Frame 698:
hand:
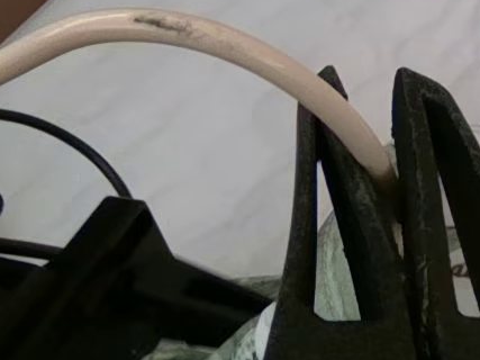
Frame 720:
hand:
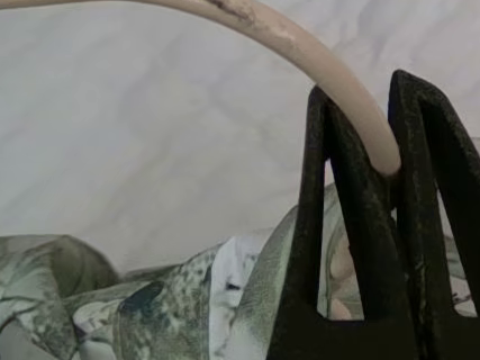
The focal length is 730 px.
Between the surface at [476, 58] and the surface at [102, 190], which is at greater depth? the surface at [102, 190]
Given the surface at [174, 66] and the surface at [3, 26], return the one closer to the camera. the surface at [174, 66]
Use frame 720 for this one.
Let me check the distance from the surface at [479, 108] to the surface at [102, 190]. around 0.338 meters
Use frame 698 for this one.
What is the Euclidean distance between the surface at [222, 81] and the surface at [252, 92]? around 0.041 meters
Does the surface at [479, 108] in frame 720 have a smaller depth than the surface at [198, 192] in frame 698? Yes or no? yes
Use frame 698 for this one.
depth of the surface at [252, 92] around 0.715 meters
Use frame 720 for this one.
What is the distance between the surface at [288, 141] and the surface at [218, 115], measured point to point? around 0.075 meters
